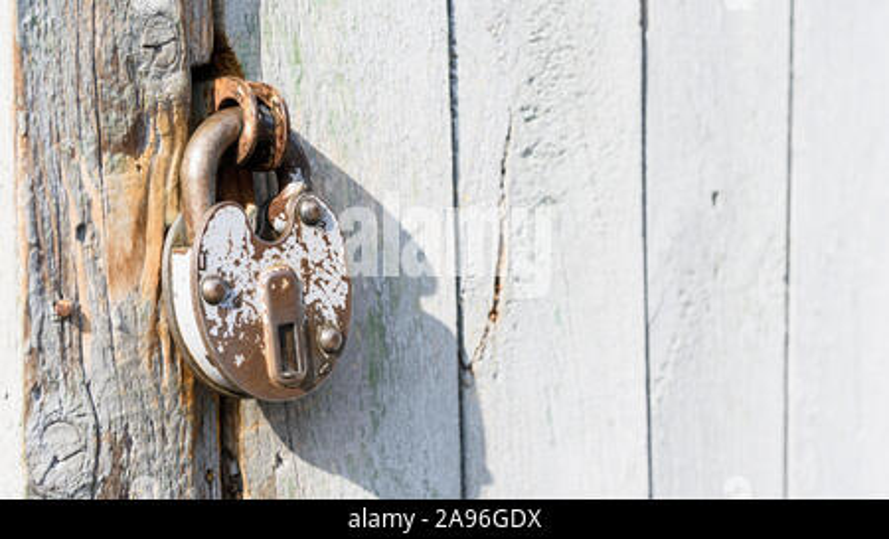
the padlock shackle camera range:
0.542 metres
